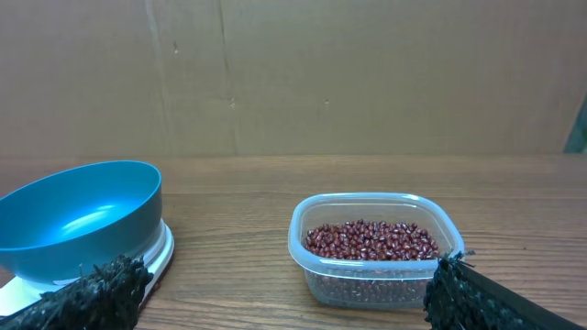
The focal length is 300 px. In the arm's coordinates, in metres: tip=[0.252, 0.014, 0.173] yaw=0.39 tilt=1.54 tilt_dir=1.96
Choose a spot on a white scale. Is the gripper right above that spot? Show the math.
White scale: pixel (21, 292)
Where the gripper would land: below the image
Error right in the image ≈ -0.282 m
Error up in the image ≈ 0.142 m
Image right, in the arm's axes = (cos(yaw), sin(yaw)) = (cos(0.39), sin(0.39)) = (0.925, 0.380)
Image up, in the arm's axes = (-sin(yaw), cos(yaw)) = (-0.380, 0.925)
Move = error right × image right + error up × image up = -0.282 × (0.925, 0.380) + 0.142 × (-0.380, 0.925) = (-0.315, 0.024) m
Goal = tip + move = (0.252, 0.014) + (-0.315, 0.024) = (-0.063, 0.038) m
Distance to move = √((-0.315)² + 0.024²) = 0.316 m
Lined up (within 0.02 m)? 0.316 ≥ 0.02, so no
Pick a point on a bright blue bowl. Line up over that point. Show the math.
Bright blue bowl: pixel (80, 216)
Where the gripper would land: below the image
Error right in the image ≈ -0.272 m
Error up in the image ≈ 0.233 m
Image right, in the arm's axes = (cos(yaw), sin(yaw)) = (cos(0.39), sin(0.39)) = (0.925, 0.380)
Image up, in the arm's axes = (-sin(yaw), cos(yaw)) = (-0.380, 0.925)
Move = error right × image right + error up × image up = -0.272 × (0.925, 0.380) + 0.233 × (-0.380, 0.925) = (-0.340, 0.112) m
Goal = tip + move = (0.252, 0.014) + (-0.340, 0.112) = (-0.088, 0.126) m
Distance to move = √((-0.340)² + 0.112²) = 0.358 m
Lined up before moving (within 0.02 m)? 0.358 ≥ 0.02, so no
